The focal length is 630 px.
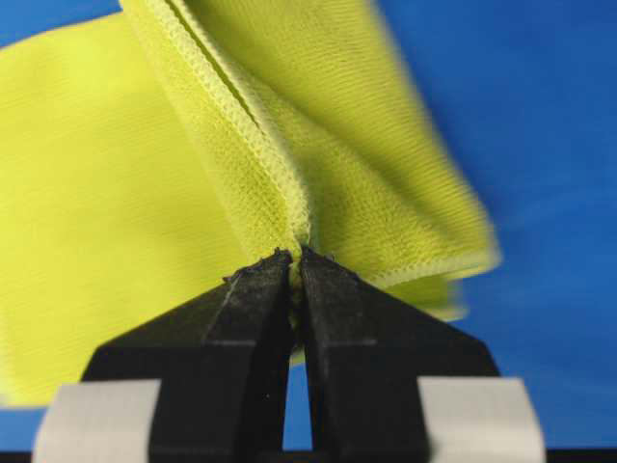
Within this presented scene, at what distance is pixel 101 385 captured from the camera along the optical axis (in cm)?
7.8

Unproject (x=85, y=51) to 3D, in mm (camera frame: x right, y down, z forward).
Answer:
(-83, -72, 237)

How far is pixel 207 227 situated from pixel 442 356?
0.487 feet

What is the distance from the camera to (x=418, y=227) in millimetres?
193

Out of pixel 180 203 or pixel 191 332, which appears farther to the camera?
pixel 180 203

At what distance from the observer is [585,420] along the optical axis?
0.234 metres

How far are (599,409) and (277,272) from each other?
16.6 cm

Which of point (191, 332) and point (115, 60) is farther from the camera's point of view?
point (115, 60)

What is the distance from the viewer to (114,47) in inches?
9.33

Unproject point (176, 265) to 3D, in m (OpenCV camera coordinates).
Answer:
(-0.044, 0.009, 0.218)

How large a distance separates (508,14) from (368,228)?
0.122 m

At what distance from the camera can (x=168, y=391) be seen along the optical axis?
7.7 centimetres

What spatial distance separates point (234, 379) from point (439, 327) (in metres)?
0.033

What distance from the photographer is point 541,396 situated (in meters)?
0.235

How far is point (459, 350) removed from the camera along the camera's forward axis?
8.5cm

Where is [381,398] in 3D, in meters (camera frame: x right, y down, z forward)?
(0.009, 0.019, 0.077)

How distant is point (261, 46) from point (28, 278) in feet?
0.376

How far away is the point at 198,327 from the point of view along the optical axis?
0.310ft

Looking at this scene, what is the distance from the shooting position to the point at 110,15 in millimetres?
240

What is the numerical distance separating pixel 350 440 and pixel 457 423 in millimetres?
13
